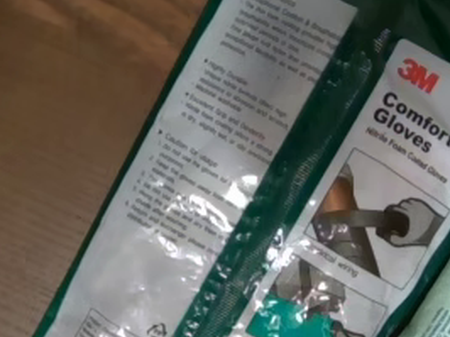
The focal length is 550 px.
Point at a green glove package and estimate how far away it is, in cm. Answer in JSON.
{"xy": [367, 77], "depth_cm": 21.1}
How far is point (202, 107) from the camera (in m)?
0.220
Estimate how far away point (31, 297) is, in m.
0.245
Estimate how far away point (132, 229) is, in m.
0.227
